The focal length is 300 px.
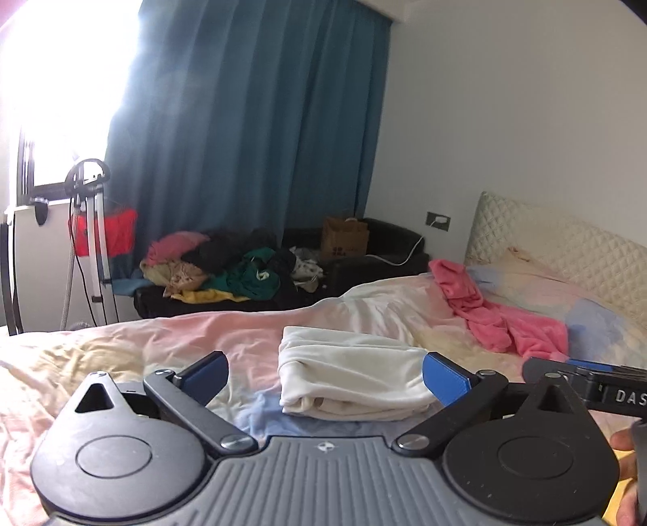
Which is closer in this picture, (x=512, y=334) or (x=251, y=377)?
(x=251, y=377)

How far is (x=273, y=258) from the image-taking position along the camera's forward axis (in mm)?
1541

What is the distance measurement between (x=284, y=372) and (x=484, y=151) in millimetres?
1550

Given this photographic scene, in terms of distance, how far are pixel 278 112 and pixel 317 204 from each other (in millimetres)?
689

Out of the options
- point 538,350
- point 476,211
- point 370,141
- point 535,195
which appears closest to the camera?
point 538,350

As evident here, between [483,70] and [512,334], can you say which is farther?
[483,70]

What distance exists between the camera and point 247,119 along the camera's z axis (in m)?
1.595

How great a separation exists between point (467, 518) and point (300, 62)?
2.124 m

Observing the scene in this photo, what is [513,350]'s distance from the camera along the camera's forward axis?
831 mm

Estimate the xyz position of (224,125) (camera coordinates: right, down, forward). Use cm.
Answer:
(-60.0, -91.1, 154.5)

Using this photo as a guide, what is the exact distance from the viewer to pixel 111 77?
1.140m

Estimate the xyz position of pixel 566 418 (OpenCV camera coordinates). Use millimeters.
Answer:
(64, 37, 55)

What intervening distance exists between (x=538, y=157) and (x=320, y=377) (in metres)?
1.448

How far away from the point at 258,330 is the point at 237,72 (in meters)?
1.575

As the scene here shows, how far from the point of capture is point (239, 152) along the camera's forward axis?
165.0 centimetres

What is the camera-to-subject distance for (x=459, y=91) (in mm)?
1433

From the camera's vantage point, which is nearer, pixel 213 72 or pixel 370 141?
pixel 213 72

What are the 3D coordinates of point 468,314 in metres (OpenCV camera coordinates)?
(0.512, 0.126, 0.999)

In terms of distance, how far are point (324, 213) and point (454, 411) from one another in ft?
6.809

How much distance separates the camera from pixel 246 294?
1.368 metres

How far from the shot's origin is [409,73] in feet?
5.584

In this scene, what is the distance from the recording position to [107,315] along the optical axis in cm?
114.3

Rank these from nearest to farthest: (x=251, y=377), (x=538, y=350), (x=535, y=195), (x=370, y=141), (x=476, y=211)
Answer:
(x=251, y=377) < (x=538, y=350) < (x=535, y=195) < (x=476, y=211) < (x=370, y=141)
